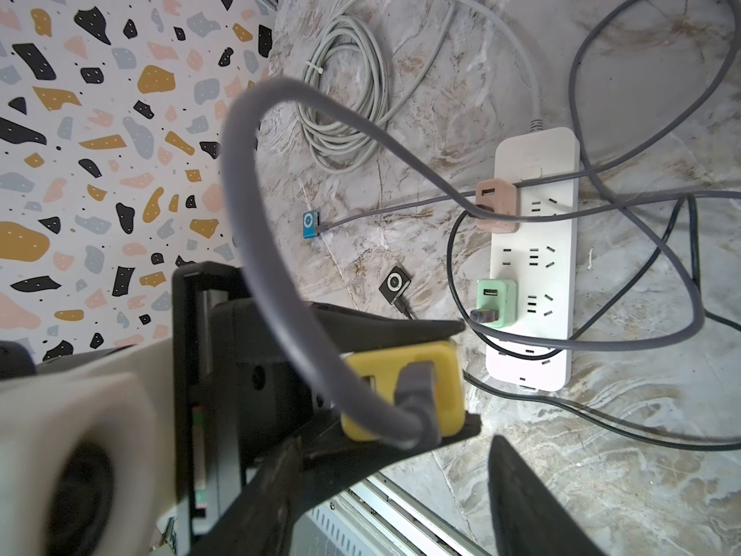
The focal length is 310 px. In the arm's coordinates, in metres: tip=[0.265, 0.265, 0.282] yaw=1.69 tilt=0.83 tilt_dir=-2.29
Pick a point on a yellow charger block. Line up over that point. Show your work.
Yellow charger block: pixel (450, 385)
Where the gripper would land: (397, 452)
Error right in the image ≈ 0.014 m
Error up in the image ≈ 0.018 m
Image right, in the arm's axes = (cos(yaw), sin(yaw)) = (cos(1.69), sin(1.69)) = (-0.119, 0.993)
Image up, in the arm's axes = (-sin(yaw), cos(yaw)) = (-0.993, -0.119)
Move = error right · image right + error up · image up = 0.014 · (-0.119, 0.993) + 0.018 · (-0.993, -0.119) = (-0.020, 0.012) m
New position = tip + move = (0.265, 0.265) + (-0.020, 0.012) = (0.245, 0.277) m
Length of the move = √((-0.020)² + 0.012²) = 0.023 m
Lined up already (within 0.02 m)? 0.023 ≥ 0.02, so no
